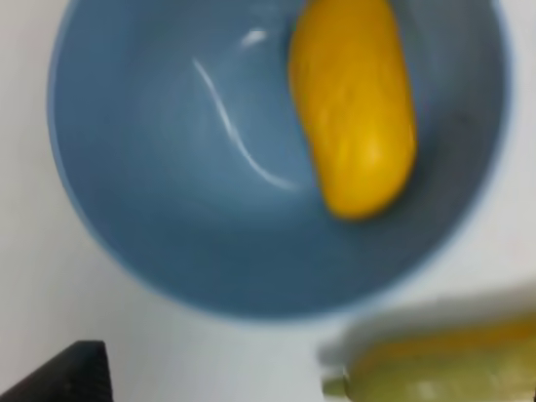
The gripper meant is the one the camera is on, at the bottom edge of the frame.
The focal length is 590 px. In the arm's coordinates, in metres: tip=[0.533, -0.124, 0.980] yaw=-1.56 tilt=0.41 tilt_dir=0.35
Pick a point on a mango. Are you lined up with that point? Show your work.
Mango: pixel (354, 102)
Where the gripper would land: (353, 301)
Gap right in the image ≈ -0.001 m
Gap up in the image ≈ 0.089 m
Image right, in the arm's axes = (cos(yaw), sin(yaw)) = (cos(-1.56), sin(-1.56)) = (0.011, -1.000)
Image up, in the arm's axes = (-sin(yaw), cos(yaw)) = (1.000, 0.011)
Move = gap right × image right + gap up × image up = -0.001 × (0.011, -1.000) + 0.089 × (1.000, 0.011) = (0.089, 0.002) m
Goal = tip + move = (0.533, -0.124) + (0.089, 0.002) = (0.622, -0.122) m
Distance to move = √(0.089² + 0.002²) = 0.089 m
Lined up (within 0.02 m)? 0.089 ≥ 0.02, so no
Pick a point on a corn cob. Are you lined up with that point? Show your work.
Corn cob: pixel (478, 367)
Where the gripper would land: (353, 301)
Gap right in the image ≈ 0.061 m
Gap up in the image ≈ -0.040 m
Image right, in the arm's axes = (cos(yaw), sin(yaw)) = (cos(-1.56), sin(-1.56)) = (0.011, -1.000)
Image up, in the arm's axes = (-sin(yaw), cos(yaw)) = (1.000, 0.011)
Move = gap right × image right + gap up × image up = 0.061 × (0.011, -1.000) + (-0.040) × (1.000, 0.011) = (-0.039, -0.061) m
Goal = tip + move = (0.533, -0.124) + (-0.039, -0.061) = (0.494, -0.185) m
Distance to move = √((-0.039)² + (-0.061)²) = 0.072 m
Lined up (within 0.02 m)? 0.072 ≥ 0.02, so no
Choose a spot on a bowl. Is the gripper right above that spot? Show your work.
Bowl: pixel (137, 194)
Where the gripper would land: (353, 301)
Gap right in the image ≈ -0.112 m
Gap up in the image ≈ 0.048 m
Image right, in the arm's axes = (cos(yaw), sin(yaw)) = (cos(-1.56), sin(-1.56)) = (0.011, -1.000)
Image up, in the arm's axes = (-sin(yaw), cos(yaw)) = (1.000, 0.011)
Move = gap right × image right + gap up × image up = -0.112 × (0.011, -1.000) + 0.048 × (1.000, 0.011) = (0.047, 0.113) m
Goal = tip + move = (0.533, -0.124) + (0.047, 0.113) = (0.580, -0.011) m
Distance to move = √(0.047² + 0.113²) = 0.122 m
Lined up (within 0.02 m)? 0.122 ≥ 0.02, so no
